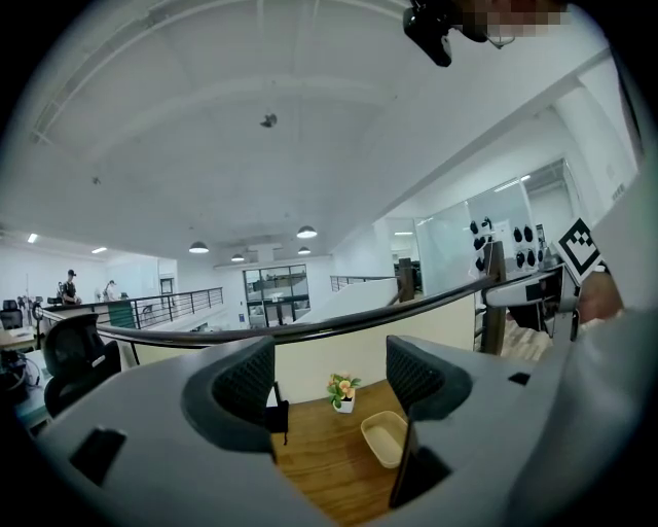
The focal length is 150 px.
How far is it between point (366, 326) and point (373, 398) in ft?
0.906

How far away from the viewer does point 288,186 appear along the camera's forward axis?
11.164 ft

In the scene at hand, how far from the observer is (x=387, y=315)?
0.622m

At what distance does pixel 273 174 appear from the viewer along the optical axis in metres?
2.890

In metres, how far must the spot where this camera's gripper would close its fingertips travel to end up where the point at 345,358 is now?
0.521

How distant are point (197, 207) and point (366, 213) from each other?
4.153m

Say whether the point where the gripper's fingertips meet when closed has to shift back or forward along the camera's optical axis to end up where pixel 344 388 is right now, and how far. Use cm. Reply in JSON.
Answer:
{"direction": "forward", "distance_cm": 29.4}

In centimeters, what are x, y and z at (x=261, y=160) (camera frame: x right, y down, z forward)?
(-129.2, -186.6, 243.0)

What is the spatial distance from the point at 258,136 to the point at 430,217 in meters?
4.033

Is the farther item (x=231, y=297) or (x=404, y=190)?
(x=231, y=297)

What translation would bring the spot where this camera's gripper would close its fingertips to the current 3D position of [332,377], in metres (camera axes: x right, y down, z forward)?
(-0.005, 0.334, 0.335)

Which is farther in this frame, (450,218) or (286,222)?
(286,222)

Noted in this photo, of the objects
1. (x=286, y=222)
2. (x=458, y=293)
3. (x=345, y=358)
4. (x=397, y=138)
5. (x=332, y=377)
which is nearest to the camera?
(x=332, y=377)

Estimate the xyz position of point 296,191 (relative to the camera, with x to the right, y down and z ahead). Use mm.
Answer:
(-880, -1739, 3668)

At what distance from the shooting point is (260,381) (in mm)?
63

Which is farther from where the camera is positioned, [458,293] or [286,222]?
[286,222]

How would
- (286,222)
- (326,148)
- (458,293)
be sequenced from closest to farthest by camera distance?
(458,293), (326,148), (286,222)

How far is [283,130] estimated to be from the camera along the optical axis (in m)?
1.926

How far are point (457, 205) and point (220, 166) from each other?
4.835 metres

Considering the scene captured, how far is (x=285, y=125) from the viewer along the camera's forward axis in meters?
1.842

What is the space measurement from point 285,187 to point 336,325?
365.6 centimetres

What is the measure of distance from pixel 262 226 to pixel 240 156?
9.092 feet

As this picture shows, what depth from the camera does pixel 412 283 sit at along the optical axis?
2222mm

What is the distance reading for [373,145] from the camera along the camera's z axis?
7.403 ft

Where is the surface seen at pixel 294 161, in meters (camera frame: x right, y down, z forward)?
(-0.716, -1.933, 2.658)

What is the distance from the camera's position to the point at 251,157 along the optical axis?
2.315 meters

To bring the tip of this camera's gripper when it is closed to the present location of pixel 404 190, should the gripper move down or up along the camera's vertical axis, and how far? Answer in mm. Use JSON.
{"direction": "up", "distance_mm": 982}
